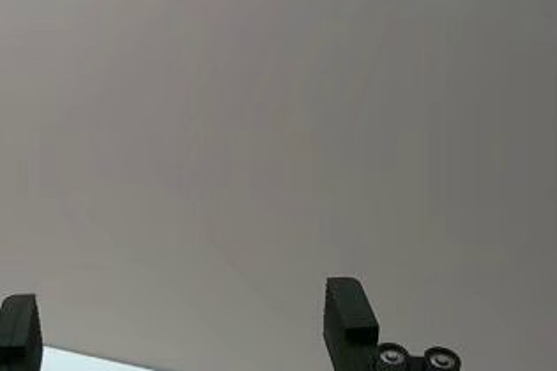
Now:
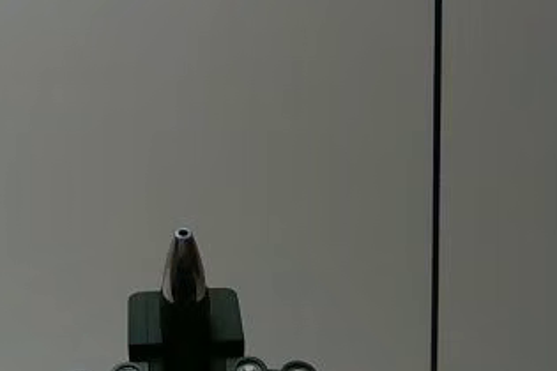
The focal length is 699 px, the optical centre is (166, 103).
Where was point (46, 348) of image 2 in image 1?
[222, 291]
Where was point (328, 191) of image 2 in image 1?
[474, 149]
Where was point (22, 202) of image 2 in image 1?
[194, 165]
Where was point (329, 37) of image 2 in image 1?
[469, 5]
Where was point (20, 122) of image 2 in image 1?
[189, 96]
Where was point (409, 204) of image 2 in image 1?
[556, 159]
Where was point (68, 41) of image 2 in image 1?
[226, 23]
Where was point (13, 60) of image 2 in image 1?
[180, 42]
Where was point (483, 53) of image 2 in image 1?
out of view
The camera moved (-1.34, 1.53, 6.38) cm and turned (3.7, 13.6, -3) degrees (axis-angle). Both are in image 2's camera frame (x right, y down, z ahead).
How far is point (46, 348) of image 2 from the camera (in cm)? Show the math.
In image 1: (222, 291)
Lens distortion: small
With the camera's turn undone = (222, 291) rotated by (-3.7, -13.6, 3) degrees = (43, 341)
Parallax in y = 341 − 348 = -7 px, too small to triangulate
Estimated depth ≈ 56.1 cm
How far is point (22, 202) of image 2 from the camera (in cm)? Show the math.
In image 1: (194, 165)
Lens distortion: small
With the camera's turn undone = (194, 165) rotated by (-3.7, -13.6, 3) degrees = (21, 210)
Parallax in y = 210 − 202 = 8 px, too small to triangulate
Estimated depth ≈ 54.1 cm
